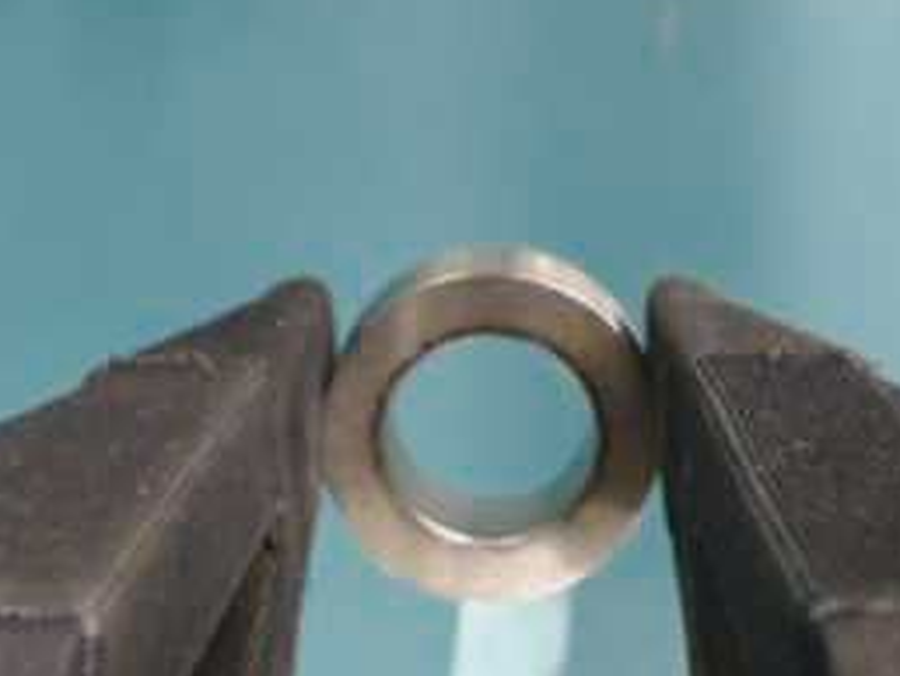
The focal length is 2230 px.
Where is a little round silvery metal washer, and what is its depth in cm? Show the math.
Location: (471, 548)
Edge pixels: (490, 250), (490, 600)
Size in pixels = 600 - 250 = 350 px
Actual size: about 2.5 cm
Depth = focal length * actual size / size in pixels = 2230 * 2.5 / 350 = 15.9 cm
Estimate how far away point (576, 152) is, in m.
0.245
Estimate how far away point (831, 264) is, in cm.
24.5
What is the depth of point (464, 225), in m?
0.243
